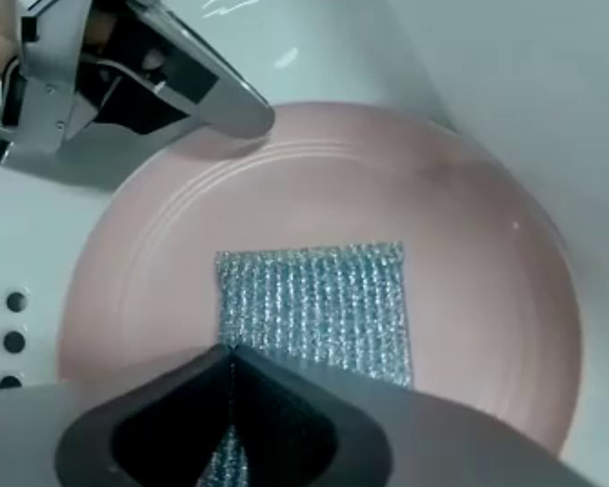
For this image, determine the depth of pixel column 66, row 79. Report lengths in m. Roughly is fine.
About 0.09 m from the camera.
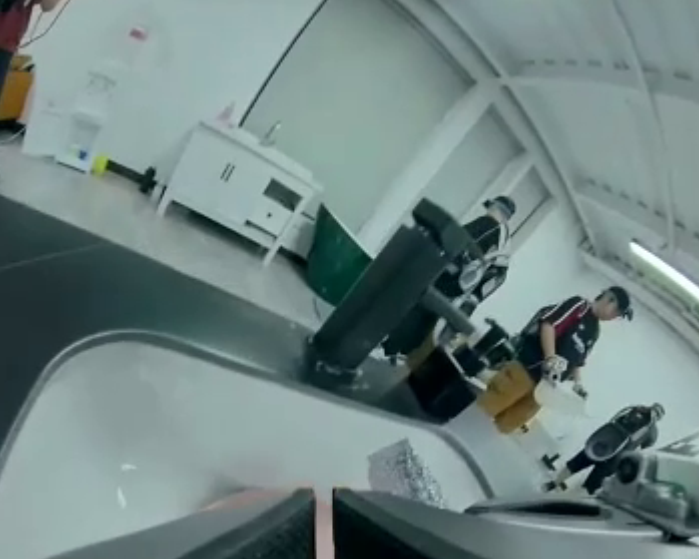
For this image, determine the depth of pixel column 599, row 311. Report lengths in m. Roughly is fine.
About 1.73 m from the camera.
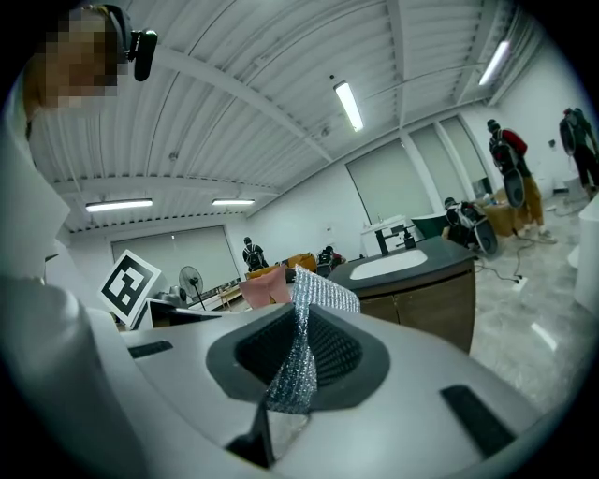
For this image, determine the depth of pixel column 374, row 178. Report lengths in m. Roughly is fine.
About 3.05 m from the camera.
